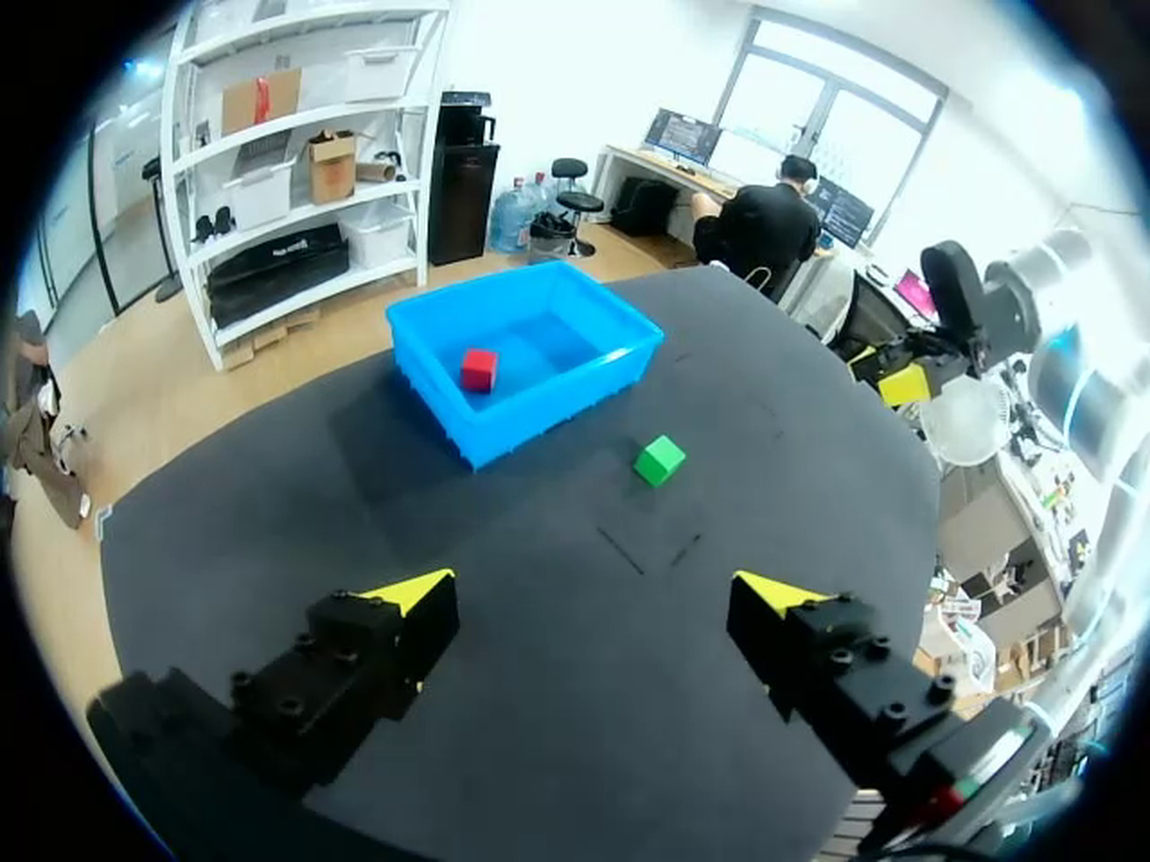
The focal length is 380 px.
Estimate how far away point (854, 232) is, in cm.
181.8
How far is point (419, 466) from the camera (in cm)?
29.2
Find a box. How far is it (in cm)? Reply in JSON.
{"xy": [541, 404], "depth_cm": 30.3}
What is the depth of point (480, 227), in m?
1.772
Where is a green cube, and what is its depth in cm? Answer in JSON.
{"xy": [660, 460], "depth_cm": 32.1}
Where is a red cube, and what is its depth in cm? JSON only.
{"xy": [478, 367], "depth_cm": 32.8}
